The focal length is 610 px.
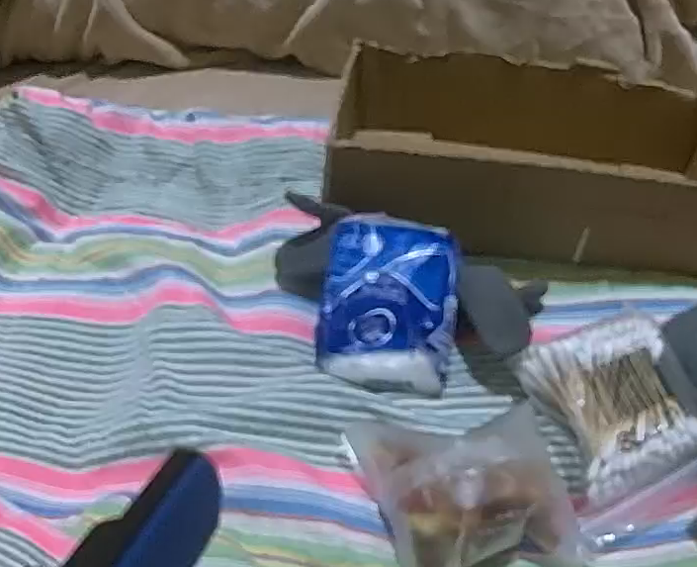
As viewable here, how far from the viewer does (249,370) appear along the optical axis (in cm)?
26.0

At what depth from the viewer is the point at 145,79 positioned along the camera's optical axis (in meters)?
0.539

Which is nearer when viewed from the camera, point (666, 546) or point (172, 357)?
point (666, 546)

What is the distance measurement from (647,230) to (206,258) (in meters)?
0.245

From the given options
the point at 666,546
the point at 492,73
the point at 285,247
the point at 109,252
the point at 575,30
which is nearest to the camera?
the point at 666,546

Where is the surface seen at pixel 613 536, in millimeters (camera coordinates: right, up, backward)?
(106, -106, -219)

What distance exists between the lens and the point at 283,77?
0.546 metres

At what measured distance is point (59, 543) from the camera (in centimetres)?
19.4

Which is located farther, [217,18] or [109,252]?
[217,18]

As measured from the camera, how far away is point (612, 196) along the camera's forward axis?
284 mm

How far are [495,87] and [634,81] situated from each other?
95mm

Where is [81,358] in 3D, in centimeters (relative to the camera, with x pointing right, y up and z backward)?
(-13.7, -3.7, -28.5)

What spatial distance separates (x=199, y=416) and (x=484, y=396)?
0.123m

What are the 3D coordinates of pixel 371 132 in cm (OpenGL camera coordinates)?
(1.4, 10.3, -40.5)

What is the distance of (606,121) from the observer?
14.84 inches

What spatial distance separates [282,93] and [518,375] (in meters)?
0.371

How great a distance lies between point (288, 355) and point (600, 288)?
0.173m

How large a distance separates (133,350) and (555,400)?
0.195 meters

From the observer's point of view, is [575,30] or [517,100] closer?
[517,100]

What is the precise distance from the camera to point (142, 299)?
304 millimetres

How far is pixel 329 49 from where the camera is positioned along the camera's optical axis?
1.740ft

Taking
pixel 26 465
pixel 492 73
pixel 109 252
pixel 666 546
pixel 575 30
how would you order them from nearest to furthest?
pixel 666 546, pixel 26 465, pixel 109 252, pixel 492 73, pixel 575 30

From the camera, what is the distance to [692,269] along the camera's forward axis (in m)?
0.315
